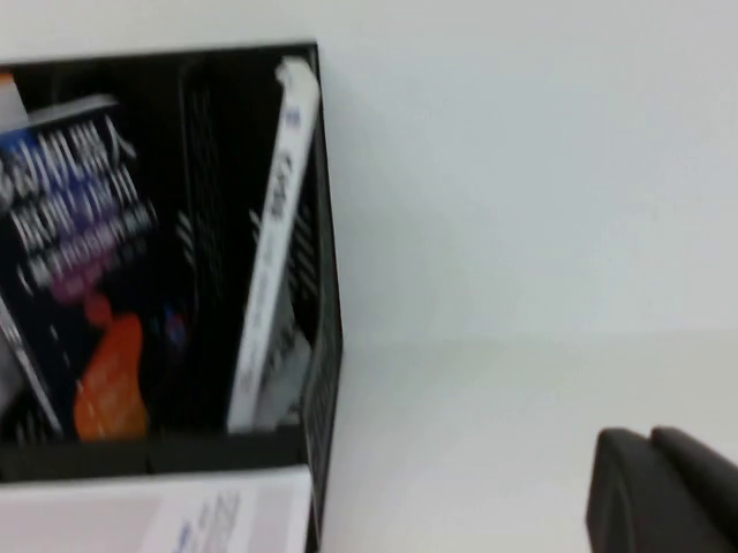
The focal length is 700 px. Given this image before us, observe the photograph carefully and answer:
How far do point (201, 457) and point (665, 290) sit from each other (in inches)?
17.00

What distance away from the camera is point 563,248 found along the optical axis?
0.60 metres

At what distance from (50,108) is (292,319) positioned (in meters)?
0.24

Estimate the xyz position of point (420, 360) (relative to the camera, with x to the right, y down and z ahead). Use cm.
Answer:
(4.8, 6.1, 62.6)

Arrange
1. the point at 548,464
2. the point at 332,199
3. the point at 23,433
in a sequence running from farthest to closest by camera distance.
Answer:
the point at 332,199
the point at 548,464
the point at 23,433

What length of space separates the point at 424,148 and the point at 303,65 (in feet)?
0.39

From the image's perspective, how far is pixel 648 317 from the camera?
62.6 centimetres

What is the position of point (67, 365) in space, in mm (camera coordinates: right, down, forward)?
(-172, 43, 406)

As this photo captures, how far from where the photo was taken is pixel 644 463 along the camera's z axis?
0.329ft

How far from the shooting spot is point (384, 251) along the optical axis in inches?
23.98

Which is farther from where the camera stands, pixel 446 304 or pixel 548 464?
pixel 446 304

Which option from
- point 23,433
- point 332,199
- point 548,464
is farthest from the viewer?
point 332,199

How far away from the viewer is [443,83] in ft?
1.80

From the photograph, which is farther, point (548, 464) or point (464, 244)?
point (464, 244)

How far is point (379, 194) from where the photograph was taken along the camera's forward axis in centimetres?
58.8

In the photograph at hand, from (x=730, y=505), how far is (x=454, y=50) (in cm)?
49.7

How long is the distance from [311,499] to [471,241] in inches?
11.68

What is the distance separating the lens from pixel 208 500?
36.9cm

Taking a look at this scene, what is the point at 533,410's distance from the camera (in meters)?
0.55

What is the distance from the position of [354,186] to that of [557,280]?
196 millimetres

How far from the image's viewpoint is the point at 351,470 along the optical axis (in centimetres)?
48.9

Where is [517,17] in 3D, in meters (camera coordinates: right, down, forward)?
(0.113, -0.205, 0.528)

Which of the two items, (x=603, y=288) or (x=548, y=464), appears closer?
(x=548, y=464)
